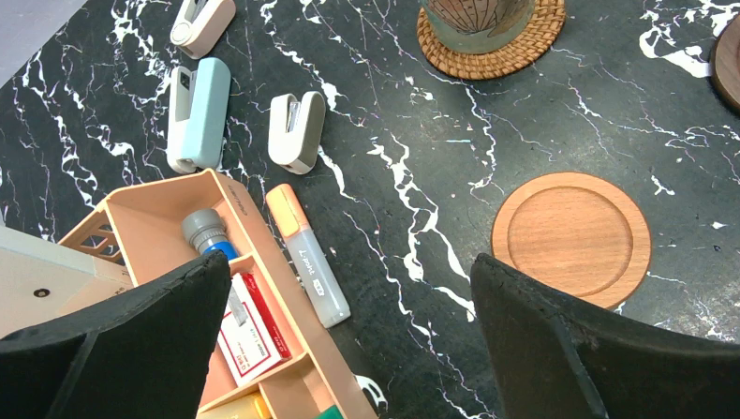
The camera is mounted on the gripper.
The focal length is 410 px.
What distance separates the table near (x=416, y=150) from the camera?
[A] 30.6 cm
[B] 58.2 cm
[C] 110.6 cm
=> A
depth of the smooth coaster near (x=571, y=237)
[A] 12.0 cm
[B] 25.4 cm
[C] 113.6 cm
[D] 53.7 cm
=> B
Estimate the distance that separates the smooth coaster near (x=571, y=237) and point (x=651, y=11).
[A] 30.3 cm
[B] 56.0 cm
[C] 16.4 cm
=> C
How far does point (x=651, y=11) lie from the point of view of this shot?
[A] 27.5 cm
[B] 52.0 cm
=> A
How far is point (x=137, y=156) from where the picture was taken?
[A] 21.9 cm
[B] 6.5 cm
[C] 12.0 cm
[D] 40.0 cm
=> D
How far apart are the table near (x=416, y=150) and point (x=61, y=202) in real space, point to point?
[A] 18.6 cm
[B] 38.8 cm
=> B
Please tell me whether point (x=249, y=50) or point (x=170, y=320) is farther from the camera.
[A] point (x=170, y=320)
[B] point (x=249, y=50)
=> B
